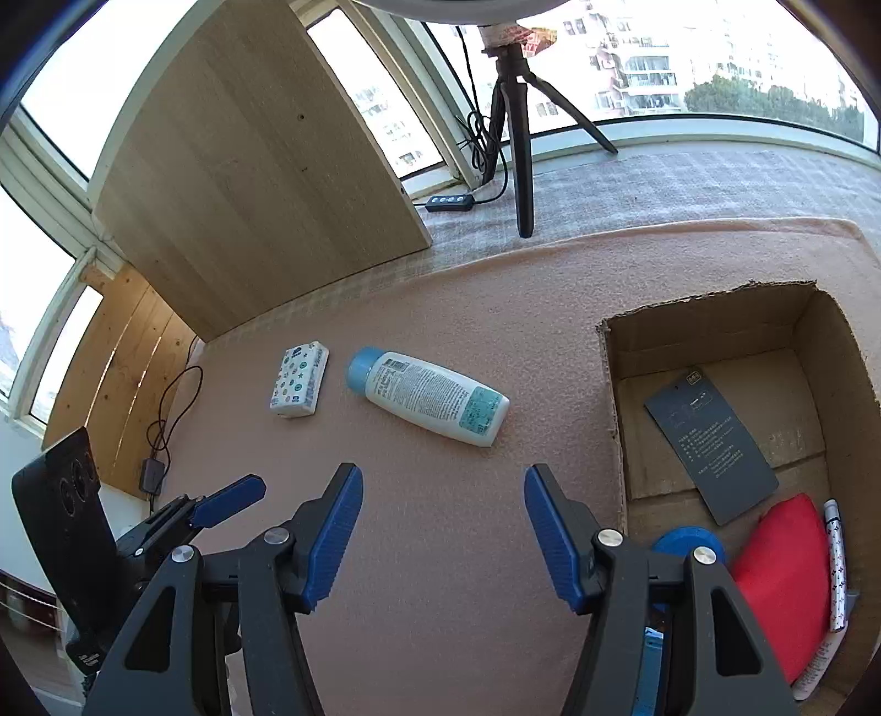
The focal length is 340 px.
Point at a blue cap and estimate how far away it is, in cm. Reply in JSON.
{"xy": [362, 361], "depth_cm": 28.5}
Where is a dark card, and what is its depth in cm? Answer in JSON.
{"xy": [720, 456], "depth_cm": 14.7}
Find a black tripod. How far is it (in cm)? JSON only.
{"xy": [509, 95], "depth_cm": 22.7}
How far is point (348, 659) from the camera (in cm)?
19.2
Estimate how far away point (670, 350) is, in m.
0.174
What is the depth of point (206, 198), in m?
0.326
